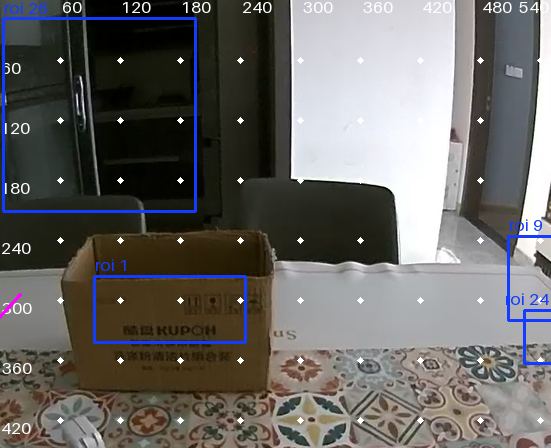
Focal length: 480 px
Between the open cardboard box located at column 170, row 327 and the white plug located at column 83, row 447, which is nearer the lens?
white plug

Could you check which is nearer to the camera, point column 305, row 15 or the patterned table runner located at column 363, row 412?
patterned table runner located at column 363, row 412

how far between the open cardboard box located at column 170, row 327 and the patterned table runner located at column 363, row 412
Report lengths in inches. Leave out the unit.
9.7

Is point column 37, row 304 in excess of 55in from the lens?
no

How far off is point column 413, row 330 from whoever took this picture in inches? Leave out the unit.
27.8

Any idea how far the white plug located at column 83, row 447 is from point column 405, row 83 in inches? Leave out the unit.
63.4

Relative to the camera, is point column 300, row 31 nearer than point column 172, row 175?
yes

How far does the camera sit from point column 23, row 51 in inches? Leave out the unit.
63.0

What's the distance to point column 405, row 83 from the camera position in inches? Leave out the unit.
65.7

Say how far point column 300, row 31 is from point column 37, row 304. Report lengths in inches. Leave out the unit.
49.9

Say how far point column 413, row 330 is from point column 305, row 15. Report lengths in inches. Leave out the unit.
48.6

